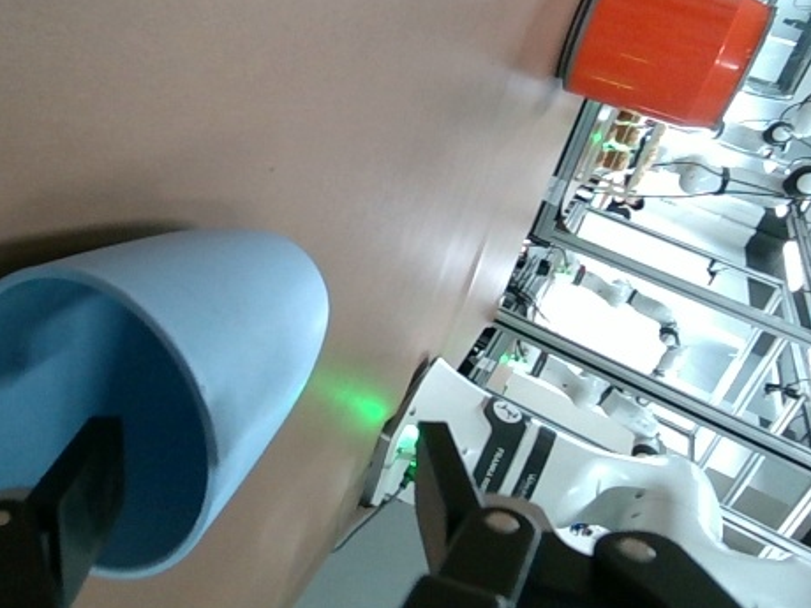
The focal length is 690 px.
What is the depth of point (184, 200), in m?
0.24
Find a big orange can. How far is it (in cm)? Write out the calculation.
Pixel: (662, 44)
Edges: (576, 18), (747, 70)
Apparent span = √((747 − 576)² + (70 − 18)²) = 179 px
Real span ≈ 20.2 cm
Depth = focal length × real span / apparent span = 690 × 20.2 / 179 = 77.9 cm
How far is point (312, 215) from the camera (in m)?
0.35
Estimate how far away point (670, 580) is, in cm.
9.7
